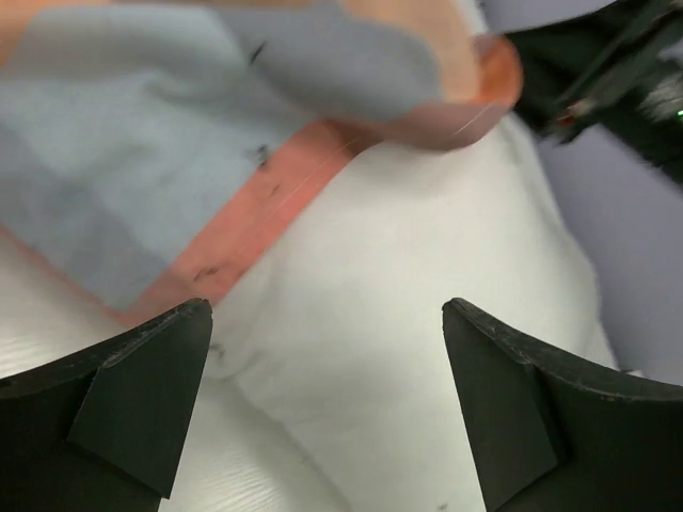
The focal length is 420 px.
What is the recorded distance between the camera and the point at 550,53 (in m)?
0.27

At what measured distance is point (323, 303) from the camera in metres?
0.21

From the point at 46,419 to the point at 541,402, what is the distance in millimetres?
87

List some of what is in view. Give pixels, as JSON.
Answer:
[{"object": "pillowcase", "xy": [160, 139]}, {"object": "pillow", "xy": [427, 277]}]

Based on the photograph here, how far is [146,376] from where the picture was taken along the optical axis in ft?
0.34

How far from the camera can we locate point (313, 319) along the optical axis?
21.4 centimetres

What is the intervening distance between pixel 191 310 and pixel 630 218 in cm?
71.0

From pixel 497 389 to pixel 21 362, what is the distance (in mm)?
287

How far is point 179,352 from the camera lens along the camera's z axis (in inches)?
4.81

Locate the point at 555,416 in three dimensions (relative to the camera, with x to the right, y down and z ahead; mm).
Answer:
(37, 27, 73)

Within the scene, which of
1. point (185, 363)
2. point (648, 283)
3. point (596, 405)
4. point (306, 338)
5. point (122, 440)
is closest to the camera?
point (596, 405)

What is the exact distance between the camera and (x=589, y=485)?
67 mm

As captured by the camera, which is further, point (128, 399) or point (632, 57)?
point (632, 57)

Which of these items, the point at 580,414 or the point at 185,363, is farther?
the point at 185,363

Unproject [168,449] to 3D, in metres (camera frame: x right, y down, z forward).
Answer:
(-0.049, 0.052, 0.114)

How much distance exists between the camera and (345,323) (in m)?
0.22

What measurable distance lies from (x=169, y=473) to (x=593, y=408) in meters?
0.11

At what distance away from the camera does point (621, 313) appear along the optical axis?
0.66 meters
